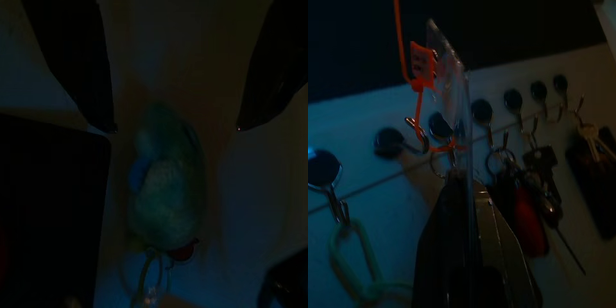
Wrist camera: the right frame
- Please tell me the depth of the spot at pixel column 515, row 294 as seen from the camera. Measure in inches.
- 2.6 in.
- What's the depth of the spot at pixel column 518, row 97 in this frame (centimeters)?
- 21.0 cm.
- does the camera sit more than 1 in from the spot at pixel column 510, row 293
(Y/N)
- Y.
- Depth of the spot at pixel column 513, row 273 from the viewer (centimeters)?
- 6.8 cm.
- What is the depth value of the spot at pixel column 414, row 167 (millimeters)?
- 147 mm.
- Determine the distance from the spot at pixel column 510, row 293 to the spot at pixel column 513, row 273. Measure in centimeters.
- 0.5 cm.
